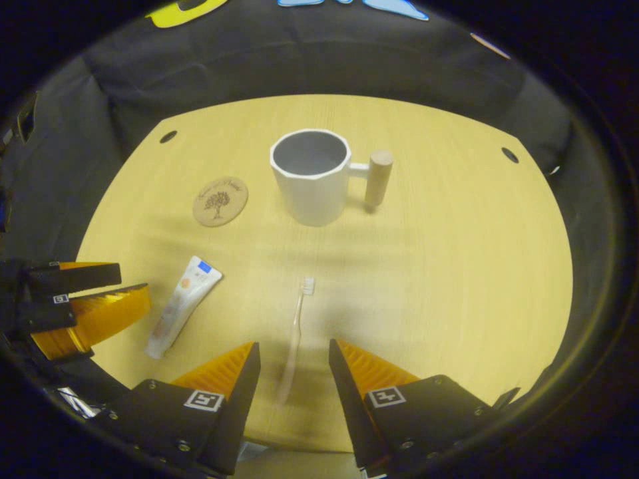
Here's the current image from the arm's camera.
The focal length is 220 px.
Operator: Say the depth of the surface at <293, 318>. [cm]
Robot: About 21.7 centimetres.
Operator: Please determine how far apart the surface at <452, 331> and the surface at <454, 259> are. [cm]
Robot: About 10.3 centimetres apart.
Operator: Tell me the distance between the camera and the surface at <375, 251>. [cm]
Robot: Maybe 24.6 centimetres.
